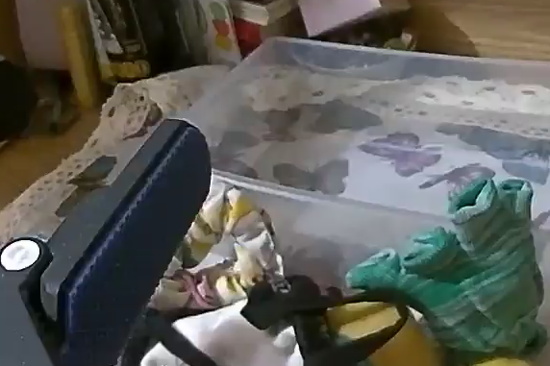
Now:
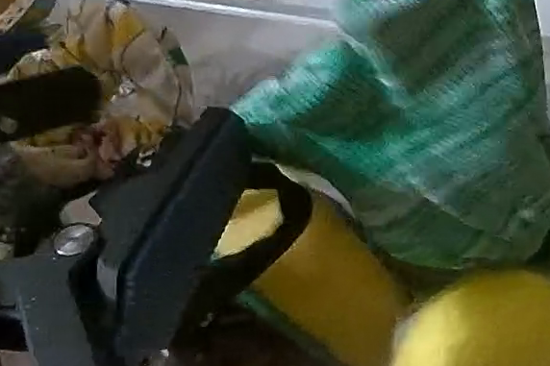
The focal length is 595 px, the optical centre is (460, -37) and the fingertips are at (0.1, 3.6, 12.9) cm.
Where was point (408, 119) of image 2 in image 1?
[475, 266]
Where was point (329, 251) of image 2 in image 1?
[411, 340]
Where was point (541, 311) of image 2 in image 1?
out of view
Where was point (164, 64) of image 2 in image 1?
[265, 234]
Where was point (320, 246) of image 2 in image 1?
[407, 337]
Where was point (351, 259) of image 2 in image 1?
[421, 347]
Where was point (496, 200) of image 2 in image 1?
[511, 310]
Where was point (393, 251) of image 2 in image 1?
[450, 342]
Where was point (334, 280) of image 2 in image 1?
[410, 358]
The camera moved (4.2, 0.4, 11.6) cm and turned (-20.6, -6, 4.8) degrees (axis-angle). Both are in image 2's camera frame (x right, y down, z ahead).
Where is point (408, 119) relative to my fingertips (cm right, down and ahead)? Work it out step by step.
In image 1: (475, 266)
Lens distortion: noticeable, but triangulation still works here
With the camera's turn undone = (475, 266) rotated by (20.6, 6, -4.8) degrees = (548, 27)
Disparity in x = 548 − 408 = 140 px
Pixels from centre = 548 − 460 = 88 px
Depth = (focal length × move right − pixels from centre × move ahead) ÷ disparity = (595 × 4.2 − 88 × 11.6) ÷ 140 = (2499 − 1020.8) ÷ 140 = 1478.2 ÷ 140 = 10.6 cm
Right of the camera = (x − centre x) × depth ÷ focal length = (408 − 460) × 10.6 ÷ 595 = -0.9 cm
Down from the camera = (y − centre y) × depth ÷ focal length = (119 − (-37)) × 10.6 ÷ 595 = 2.8 cm
Offset = (right, down, depth) − fingertips = (-0.9, 2.8, 10.6) − (0.1, 3.6, 12.9) = (-1.0, -0.8, -2.3) cm
Is that point where the fingertips would close? maybe
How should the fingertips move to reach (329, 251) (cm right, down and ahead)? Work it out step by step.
In image 1: (411, 340)
Lens distortion: too large to triangulate
Depth ≈ 11.6 cm
Right of the camera ≈ -2.9 cm
Down from the camera ≈ 6.2 cm
Offset = (right, down, depth) − fingertips = (-2.9, 6.2, 11.6) − (0.1, 3.6, 12.9) = (-3.0, 2.6, -1.3) cm
Is that point where the fingertips would close? no
